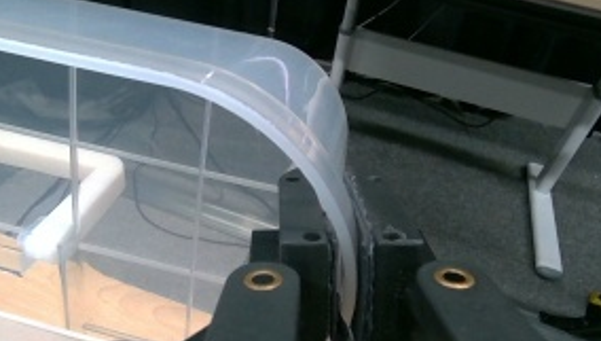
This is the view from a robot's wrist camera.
Quick one: depth of the spot at pixel (x=477, y=189)?
Options: 1.53 m | 1.03 m
=> 1.53 m
If I'm looking through this camera, how far away is the spot at pixel (x=551, y=219)?
Options: 1.43 m | 0.93 m | 0.61 m
=> 1.43 m
How far away does the spot at pixel (x=506, y=221) sit from the point where this was shot?
Options: 3.16 m | 1.45 m | 2.14 m
=> 1.45 m
please estimate depth for the spot at pixel (x=451, y=62)
Options: 3.43 m | 5.37 m | 1.40 m | 2.20 m
=> 1.40 m
